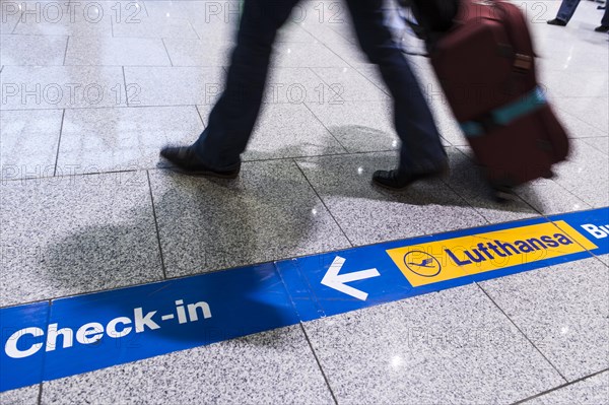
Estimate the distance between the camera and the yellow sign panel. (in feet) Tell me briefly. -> Looks like 6.5 ft.
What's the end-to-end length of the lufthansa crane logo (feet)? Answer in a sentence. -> It comes to about 0.4 ft.
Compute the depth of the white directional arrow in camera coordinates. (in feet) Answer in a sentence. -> It's 5.9 ft away.
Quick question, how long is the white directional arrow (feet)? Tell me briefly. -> Somewhere around 0.5 ft.
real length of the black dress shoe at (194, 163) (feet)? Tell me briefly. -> close to 0.9 ft
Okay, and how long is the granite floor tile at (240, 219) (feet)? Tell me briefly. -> Roughly 1.9 ft.
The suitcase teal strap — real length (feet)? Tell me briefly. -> Approximately 1.0 ft.
